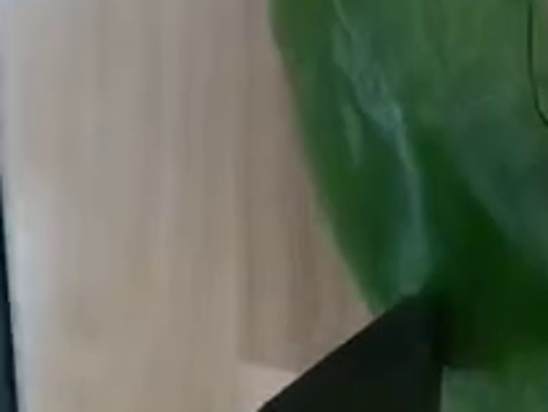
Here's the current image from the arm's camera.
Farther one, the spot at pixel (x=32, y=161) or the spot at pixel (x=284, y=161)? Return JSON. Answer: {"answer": "spot at pixel (x=32, y=161)"}
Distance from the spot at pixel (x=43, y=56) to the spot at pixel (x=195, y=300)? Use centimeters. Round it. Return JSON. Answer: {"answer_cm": 6}
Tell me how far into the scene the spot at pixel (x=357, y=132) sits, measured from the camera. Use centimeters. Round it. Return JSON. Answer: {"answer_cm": 12}
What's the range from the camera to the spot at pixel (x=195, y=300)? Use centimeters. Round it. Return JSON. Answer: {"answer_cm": 18}
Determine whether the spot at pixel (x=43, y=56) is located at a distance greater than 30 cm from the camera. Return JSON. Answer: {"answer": false}
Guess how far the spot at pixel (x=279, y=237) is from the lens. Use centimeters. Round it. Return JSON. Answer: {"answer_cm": 16}
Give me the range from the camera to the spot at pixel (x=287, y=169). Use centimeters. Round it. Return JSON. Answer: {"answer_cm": 16}
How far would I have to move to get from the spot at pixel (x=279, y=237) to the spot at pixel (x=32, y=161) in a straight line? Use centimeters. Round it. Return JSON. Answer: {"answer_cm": 6}
